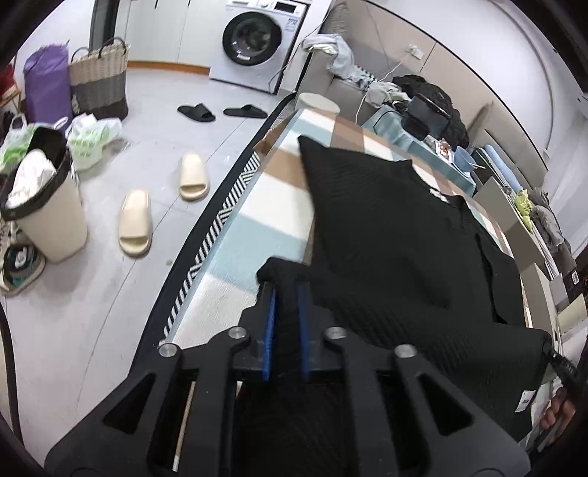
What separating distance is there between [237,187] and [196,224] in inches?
11.05

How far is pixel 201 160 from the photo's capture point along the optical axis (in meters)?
0.990

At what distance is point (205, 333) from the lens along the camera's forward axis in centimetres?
15.2

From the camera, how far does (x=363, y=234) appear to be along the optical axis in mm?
236

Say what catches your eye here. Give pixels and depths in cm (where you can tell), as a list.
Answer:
- woven basket [99, 79]
- washing machine [257, 40]: 149.7 cm

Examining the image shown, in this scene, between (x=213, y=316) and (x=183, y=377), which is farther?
(x=213, y=316)

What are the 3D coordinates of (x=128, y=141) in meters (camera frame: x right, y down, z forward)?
(-0.926, -0.524, 1.003)

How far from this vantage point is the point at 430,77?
1.810 metres

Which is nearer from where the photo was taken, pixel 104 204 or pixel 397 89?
pixel 104 204

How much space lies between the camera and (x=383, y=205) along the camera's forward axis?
11.09 inches

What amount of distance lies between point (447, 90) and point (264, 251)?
3.147 metres

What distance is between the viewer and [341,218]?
240 millimetres

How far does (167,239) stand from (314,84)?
1582 millimetres

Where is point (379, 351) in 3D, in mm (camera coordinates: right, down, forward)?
(34, 45, 69)

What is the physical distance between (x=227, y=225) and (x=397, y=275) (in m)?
0.185

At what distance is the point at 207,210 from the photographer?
34.96 inches

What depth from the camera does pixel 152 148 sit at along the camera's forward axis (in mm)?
1021

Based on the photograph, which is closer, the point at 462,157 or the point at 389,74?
the point at 462,157
